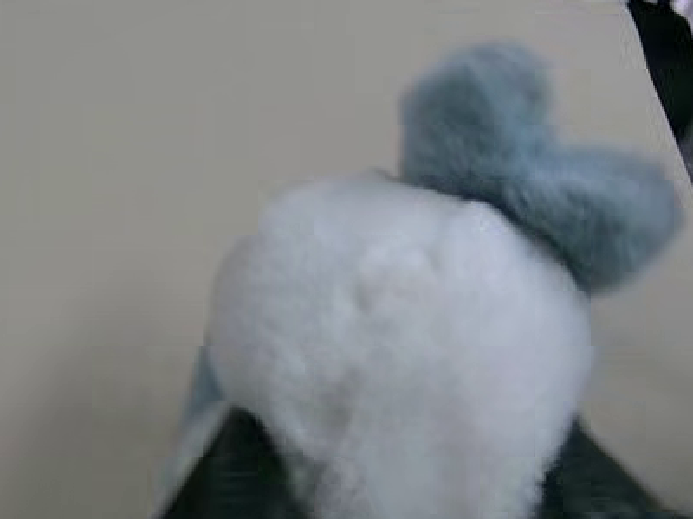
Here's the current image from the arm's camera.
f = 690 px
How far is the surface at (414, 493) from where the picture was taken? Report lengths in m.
Depth: 0.06m.
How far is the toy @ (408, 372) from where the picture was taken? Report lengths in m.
Depth: 0.06m.
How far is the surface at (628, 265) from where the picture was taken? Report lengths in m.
Depth: 0.08m.
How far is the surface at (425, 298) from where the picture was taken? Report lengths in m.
Depth: 0.07m.
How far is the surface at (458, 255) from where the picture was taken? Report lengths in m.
Depth: 0.07m.
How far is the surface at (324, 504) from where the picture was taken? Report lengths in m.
Depth: 0.06m.
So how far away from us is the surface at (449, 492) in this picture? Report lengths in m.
About 0.06m from the camera.
